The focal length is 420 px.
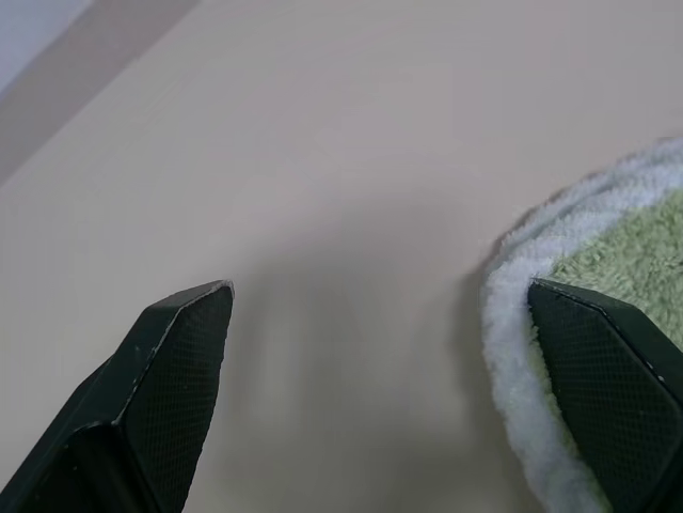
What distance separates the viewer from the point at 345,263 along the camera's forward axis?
0.429ft

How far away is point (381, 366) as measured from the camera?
0.112m

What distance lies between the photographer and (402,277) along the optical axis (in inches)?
4.74

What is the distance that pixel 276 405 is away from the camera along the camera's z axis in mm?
115

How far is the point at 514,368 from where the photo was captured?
0.301 feet

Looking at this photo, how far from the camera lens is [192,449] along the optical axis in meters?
0.076

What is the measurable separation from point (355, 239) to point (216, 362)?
0.060m

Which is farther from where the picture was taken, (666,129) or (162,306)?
(666,129)

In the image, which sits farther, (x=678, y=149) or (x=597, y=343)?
(x=678, y=149)

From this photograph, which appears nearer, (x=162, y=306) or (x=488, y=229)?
(x=162, y=306)

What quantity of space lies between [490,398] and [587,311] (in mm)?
31

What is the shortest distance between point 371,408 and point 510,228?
60 mm

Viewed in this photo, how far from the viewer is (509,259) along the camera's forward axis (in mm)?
106

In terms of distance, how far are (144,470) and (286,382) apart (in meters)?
0.060

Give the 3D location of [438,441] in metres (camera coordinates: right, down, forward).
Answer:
(0.022, 0.042, 0.096)

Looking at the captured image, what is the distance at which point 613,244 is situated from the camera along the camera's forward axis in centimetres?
9.8

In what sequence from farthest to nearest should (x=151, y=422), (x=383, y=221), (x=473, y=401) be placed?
(x=383, y=221) → (x=473, y=401) → (x=151, y=422)

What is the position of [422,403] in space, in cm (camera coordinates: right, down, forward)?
(1.9, 3.6, 10.3)

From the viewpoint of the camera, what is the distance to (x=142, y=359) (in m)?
0.063

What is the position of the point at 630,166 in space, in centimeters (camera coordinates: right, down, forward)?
(7.2, -2.3, 10.3)

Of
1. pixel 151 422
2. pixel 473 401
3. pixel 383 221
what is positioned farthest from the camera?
pixel 383 221

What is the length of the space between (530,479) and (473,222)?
2.51 inches
